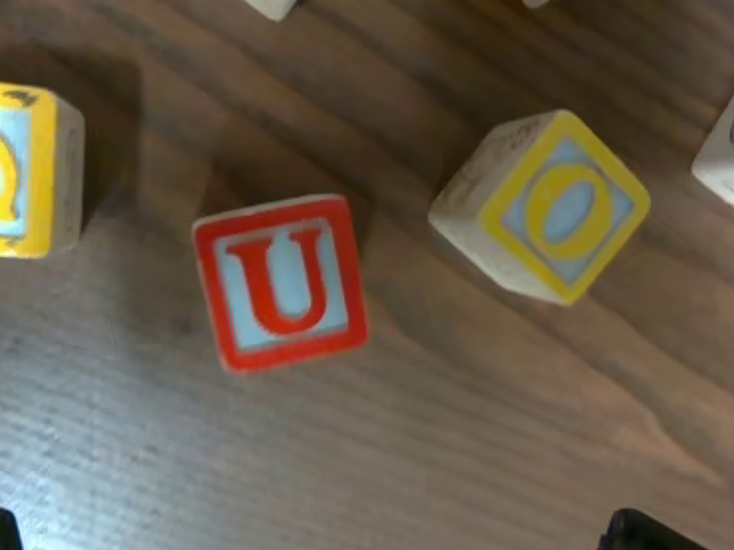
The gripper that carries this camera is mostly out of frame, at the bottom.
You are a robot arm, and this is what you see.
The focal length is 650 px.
The end effector reaches the red-faced cube with its fingertips after moving zero centimetres left, three centimetres up and four centimetres forward.
